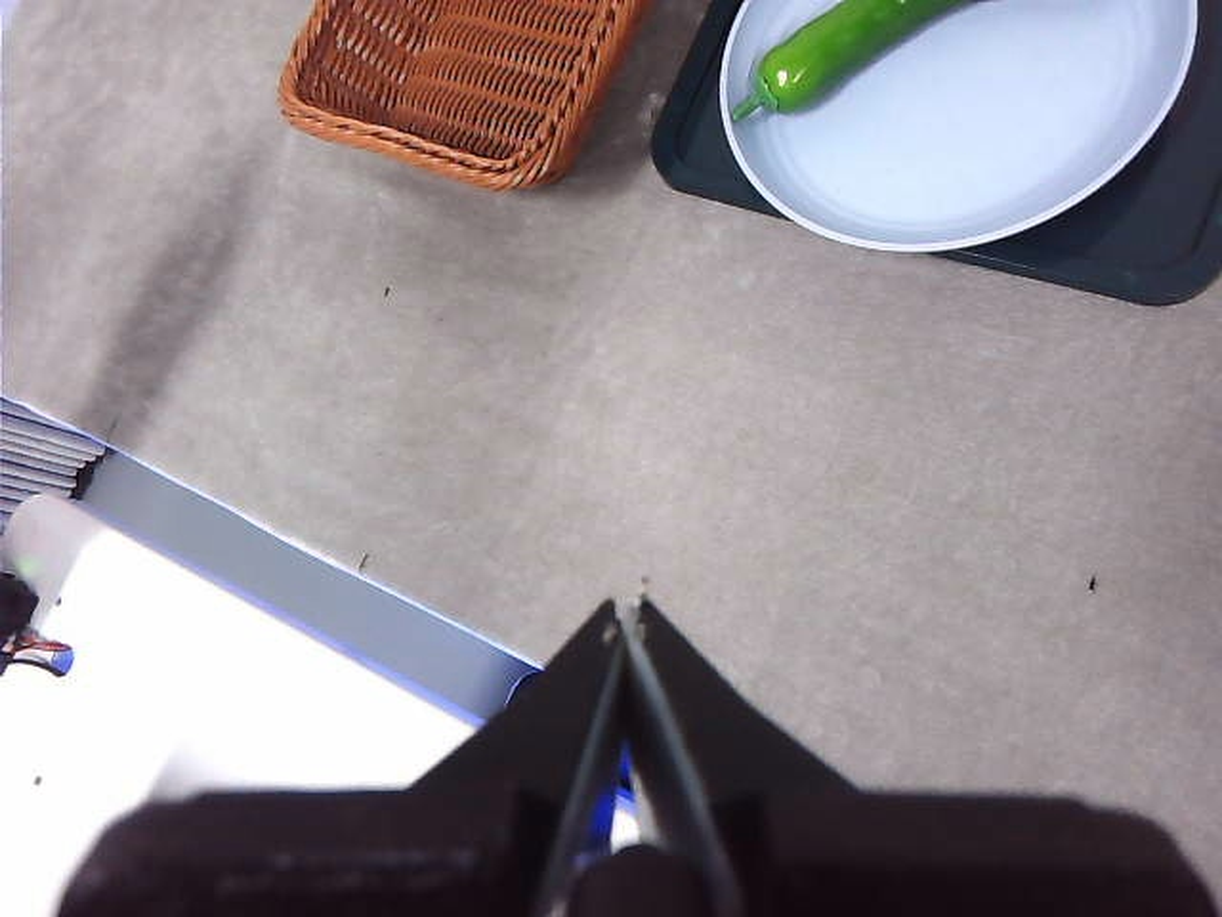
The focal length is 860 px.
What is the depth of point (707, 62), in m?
0.454
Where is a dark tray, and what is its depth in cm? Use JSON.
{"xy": [1142, 239], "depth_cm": 36.1}
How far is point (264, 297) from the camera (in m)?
0.536
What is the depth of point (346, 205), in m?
0.529
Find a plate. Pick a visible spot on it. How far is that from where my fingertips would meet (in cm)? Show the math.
Where the fingertips would meet: pixel (633, 662), depth: about 12.3 cm
Plate: pixel (1016, 104), depth: about 38.8 cm
Ahead = object depth - fingertip depth = 38.8 - 12.3 = 26.5 cm
Right of the fingertips: about 17.4 cm
Down from the fingertips: about -18.8 cm
Distance = sqrt(ahead^2 + right^2 + down^2) = sqrt(26.5^2 + 17.4^2 + (-18.8)^2) = 36.9 cm
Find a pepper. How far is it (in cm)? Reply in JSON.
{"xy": [842, 39], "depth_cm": 39.7}
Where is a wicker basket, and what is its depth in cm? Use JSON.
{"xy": [472, 90], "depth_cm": 50.0}
